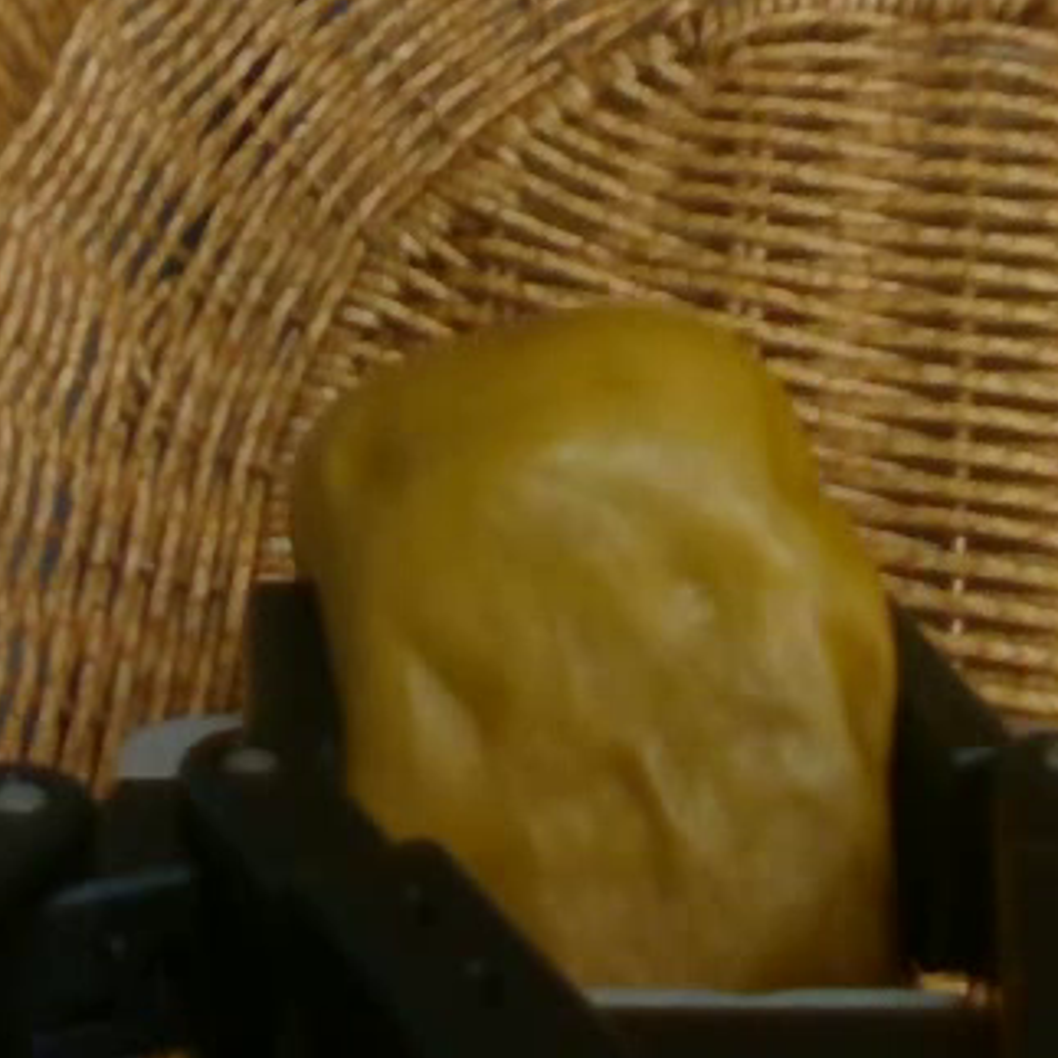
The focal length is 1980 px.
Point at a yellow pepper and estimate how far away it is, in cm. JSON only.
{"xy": [610, 620], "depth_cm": 15.0}
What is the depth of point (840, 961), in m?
0.144
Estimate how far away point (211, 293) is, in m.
0.261
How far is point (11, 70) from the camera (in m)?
0.241
